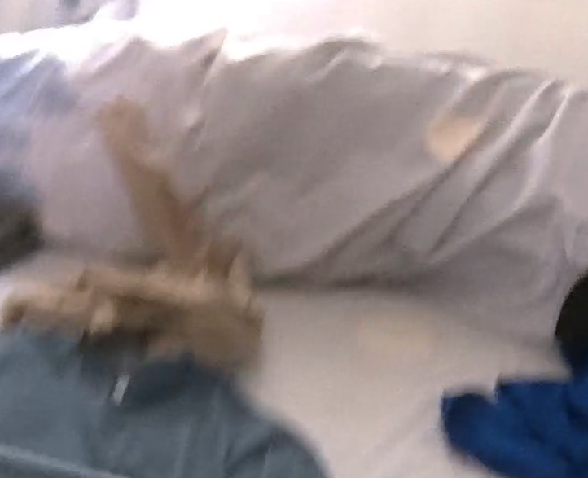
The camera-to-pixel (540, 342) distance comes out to 78 cm.
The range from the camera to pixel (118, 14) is 137 cm.
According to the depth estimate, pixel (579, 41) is 118 cm from the camera.
